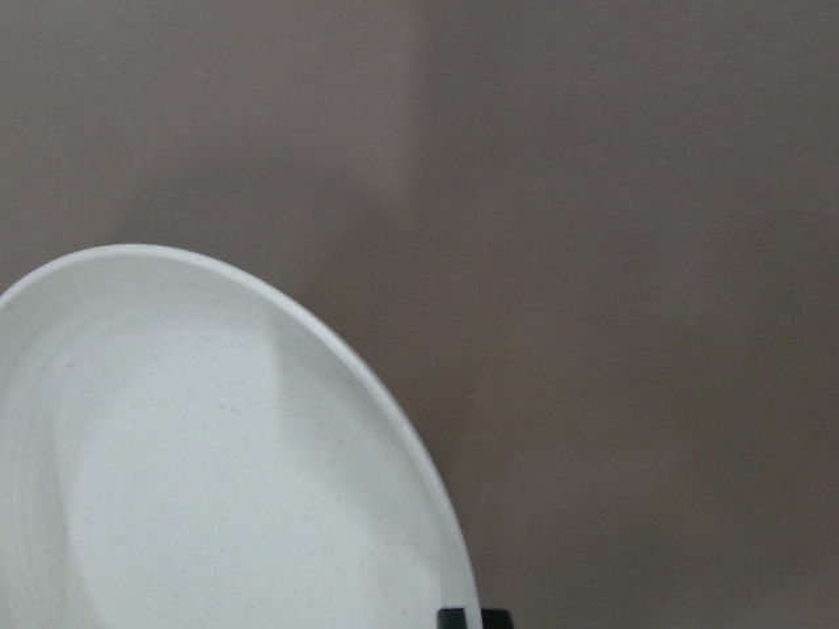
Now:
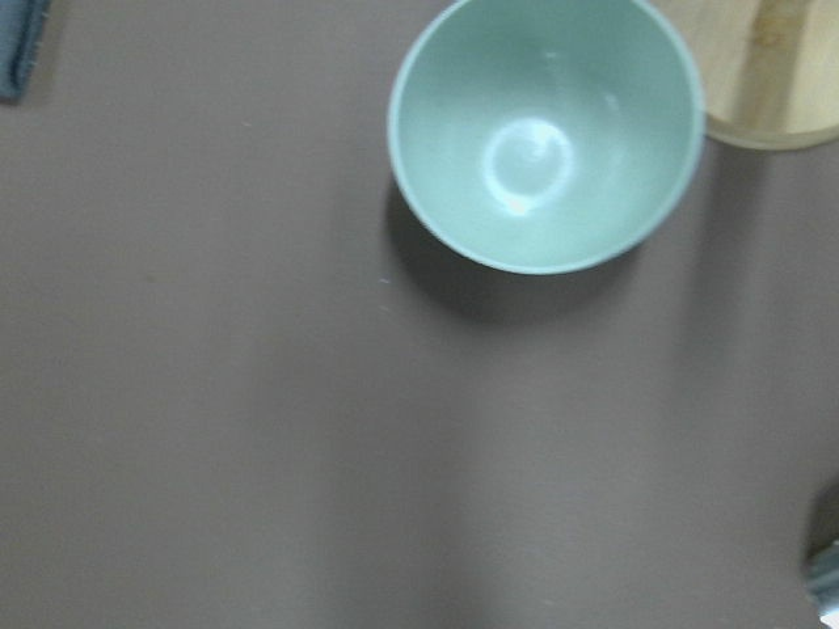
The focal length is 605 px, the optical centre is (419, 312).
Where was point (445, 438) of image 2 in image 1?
out of view
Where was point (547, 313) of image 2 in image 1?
out of view
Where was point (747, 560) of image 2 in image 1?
out of view
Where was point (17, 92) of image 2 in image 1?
out of view
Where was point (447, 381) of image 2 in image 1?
out of view
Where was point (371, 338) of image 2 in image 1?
out of view
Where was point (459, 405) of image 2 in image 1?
out of view
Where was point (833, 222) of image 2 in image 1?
out of view
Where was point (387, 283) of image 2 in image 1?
out of view
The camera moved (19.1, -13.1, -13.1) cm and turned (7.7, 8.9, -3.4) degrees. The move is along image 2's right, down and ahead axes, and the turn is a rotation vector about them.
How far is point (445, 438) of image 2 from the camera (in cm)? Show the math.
Match in image 1: out of view, so can't triangulate
Depth ~ 29.8 cm
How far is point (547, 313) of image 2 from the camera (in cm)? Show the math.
Match in image 1: out of view, so can't triangulate
Depth ~ 29.4 cm
